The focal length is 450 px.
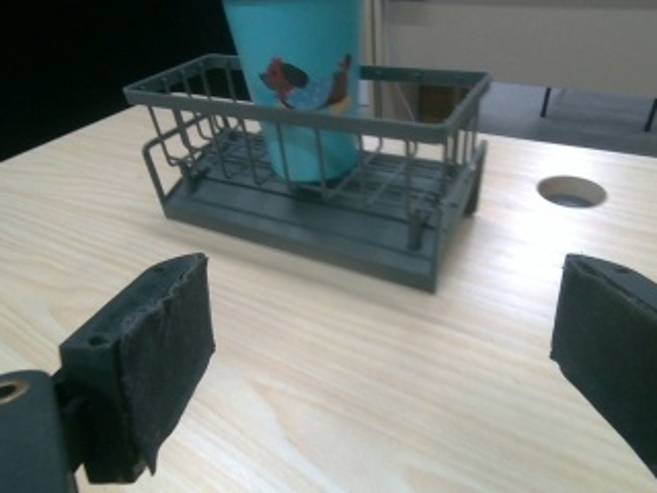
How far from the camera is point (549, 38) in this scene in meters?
1.359

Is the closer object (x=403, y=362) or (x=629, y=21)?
(x=403, y=362)

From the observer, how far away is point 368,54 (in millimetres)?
1660

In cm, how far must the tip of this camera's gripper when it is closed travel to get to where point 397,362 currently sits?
13.8

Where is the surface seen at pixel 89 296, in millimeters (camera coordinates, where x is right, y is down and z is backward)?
(-160, 34, -302)

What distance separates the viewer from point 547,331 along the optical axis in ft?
0.791

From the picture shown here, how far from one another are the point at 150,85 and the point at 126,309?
304 millimetres

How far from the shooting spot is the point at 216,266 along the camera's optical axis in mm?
316

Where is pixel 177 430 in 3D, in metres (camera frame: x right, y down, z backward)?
(-0.072, 0.089, -0.216)

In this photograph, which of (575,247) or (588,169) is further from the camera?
(588,169)

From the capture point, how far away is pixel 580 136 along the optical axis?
187.8cm

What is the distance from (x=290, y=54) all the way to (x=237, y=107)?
1.92 inches

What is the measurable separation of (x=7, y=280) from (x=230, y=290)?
17.0cm

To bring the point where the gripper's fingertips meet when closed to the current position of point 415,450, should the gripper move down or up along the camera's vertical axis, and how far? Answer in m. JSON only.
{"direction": "down", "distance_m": 0.085}

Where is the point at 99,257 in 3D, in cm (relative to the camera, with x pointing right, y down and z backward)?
(-17.1, 0.8, -33.7)

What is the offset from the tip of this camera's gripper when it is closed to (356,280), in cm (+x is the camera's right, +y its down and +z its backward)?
(0.6, 1.6, -17.9)

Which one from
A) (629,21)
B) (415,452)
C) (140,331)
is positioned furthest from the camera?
(629,21)

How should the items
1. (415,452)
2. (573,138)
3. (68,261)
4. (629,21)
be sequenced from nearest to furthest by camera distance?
(415,452) < (68,261) < (629,21) < (573,138)

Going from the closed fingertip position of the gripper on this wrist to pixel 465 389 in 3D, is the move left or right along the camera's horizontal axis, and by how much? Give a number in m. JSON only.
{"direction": "right", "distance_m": 0.056}

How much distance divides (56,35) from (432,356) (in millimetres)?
1255

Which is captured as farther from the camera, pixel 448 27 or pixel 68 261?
pixel 448 27

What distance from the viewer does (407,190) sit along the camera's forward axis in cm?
25.7

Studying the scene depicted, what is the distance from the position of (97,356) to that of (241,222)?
269mm

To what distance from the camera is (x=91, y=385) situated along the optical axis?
6.6cm

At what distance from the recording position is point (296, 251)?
316 mm

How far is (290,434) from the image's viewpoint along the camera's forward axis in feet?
0.688

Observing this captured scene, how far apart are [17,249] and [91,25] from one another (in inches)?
41.37
